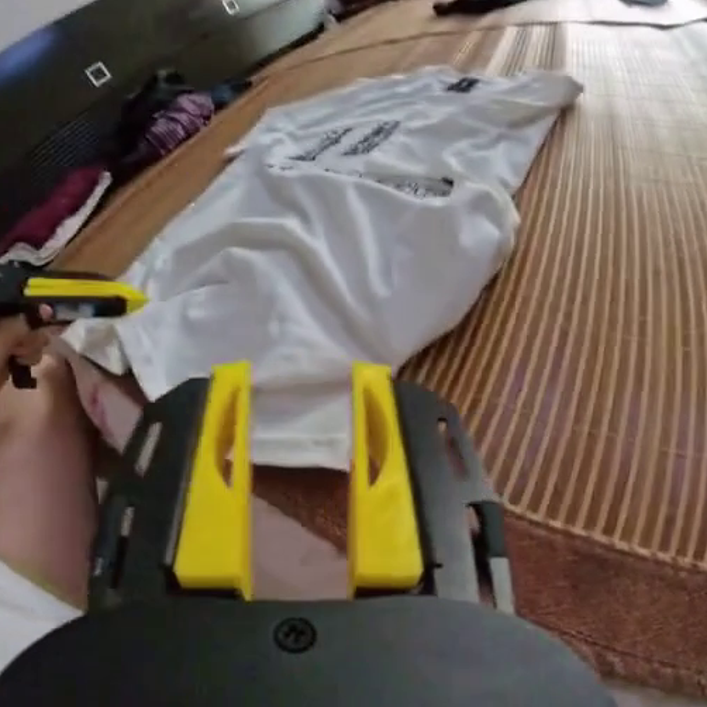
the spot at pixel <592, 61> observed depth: 443 millimeters
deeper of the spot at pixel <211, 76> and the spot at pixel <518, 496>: the spot at pixel <211, 76>
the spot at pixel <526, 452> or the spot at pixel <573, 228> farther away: the spot at pixel <573, 228>
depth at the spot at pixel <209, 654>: 42 millimeters
